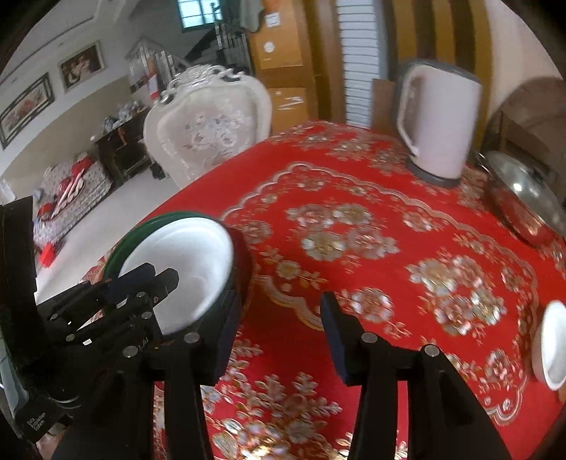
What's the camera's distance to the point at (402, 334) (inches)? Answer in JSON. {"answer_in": 7.6}
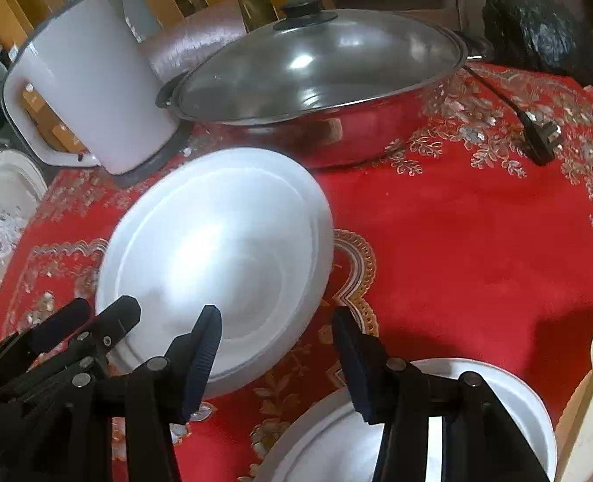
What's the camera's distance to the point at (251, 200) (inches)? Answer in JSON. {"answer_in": 6.6}
